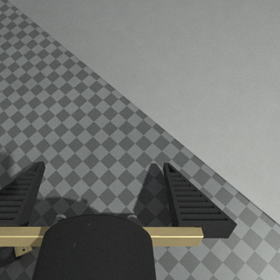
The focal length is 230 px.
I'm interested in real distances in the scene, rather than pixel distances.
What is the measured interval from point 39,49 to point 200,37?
118.0cm

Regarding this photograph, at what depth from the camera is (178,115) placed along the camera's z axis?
42.01 inches

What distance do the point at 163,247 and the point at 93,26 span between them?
138.0 cm

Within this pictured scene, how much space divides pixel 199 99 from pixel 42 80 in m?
0.96

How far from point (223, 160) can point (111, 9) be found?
107.3 centimetres

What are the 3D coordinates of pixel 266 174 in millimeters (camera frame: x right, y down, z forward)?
(509, 141, 957)

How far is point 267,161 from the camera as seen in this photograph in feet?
3.20

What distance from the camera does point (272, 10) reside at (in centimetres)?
128.5

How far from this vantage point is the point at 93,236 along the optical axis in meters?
0.09

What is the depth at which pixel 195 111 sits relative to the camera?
42.26 inches

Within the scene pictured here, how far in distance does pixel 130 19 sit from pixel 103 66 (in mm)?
352

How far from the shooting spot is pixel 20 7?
1.38 m

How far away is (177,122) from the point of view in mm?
1055

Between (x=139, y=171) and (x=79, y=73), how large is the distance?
11.3cm

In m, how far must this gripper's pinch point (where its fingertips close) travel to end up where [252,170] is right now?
0.94

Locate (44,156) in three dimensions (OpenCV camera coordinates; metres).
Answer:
(-0.081, 0.014, 0.186)

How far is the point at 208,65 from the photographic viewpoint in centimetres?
116.5

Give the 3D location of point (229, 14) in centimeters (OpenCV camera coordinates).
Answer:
(48.9, -68.8, 128.5)

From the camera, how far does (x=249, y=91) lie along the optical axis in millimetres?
1102
